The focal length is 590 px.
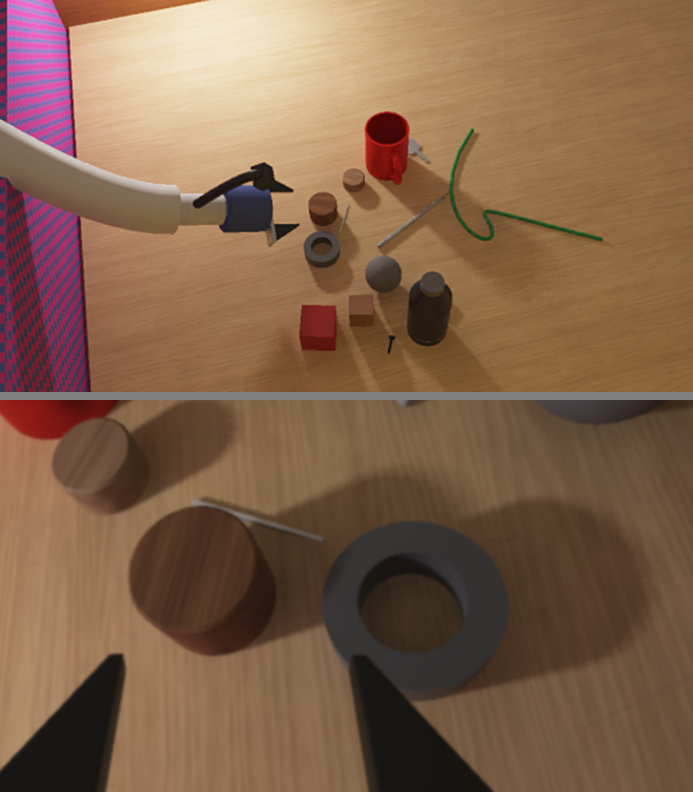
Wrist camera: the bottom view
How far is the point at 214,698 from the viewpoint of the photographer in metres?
0.20

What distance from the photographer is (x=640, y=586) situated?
7.94 inches

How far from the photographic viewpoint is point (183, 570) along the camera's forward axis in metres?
0.18

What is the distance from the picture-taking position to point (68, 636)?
20.9cm

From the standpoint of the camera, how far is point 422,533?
0.19m

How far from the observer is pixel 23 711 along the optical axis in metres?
0.20

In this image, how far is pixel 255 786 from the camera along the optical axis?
0.19m
